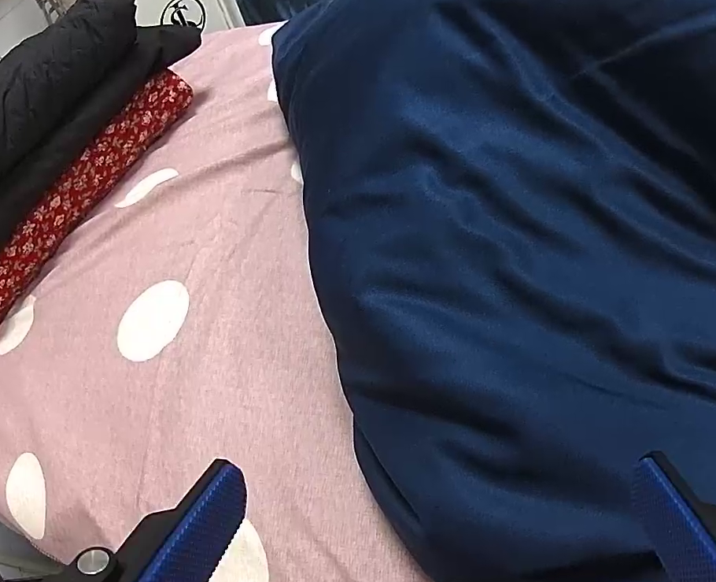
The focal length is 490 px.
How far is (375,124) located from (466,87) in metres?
0.04

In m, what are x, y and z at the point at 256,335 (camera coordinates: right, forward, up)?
(-0.071, 0.335, -0.030)

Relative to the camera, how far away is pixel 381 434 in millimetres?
205

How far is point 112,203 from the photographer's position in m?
0.50

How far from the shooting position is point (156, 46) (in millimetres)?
501

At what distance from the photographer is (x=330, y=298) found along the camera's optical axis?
233 mm

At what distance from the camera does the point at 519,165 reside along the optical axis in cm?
18.5

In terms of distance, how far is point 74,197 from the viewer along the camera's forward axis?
1.566 ft

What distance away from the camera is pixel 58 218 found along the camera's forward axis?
46.7 cm

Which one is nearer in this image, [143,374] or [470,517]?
[470,517]

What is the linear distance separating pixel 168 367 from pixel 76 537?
155 millimetres

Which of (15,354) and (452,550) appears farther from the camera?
(15,354)

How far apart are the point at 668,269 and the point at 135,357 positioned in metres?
0.36

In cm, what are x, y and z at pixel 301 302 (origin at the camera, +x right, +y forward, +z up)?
(-4.0, 34.1, -0.7)

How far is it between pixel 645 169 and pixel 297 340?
234 mm

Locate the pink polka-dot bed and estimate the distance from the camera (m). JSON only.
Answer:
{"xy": [189, 356], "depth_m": 0.341}

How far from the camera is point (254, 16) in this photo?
151.1cm

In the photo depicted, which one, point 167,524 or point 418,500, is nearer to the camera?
point 167,524
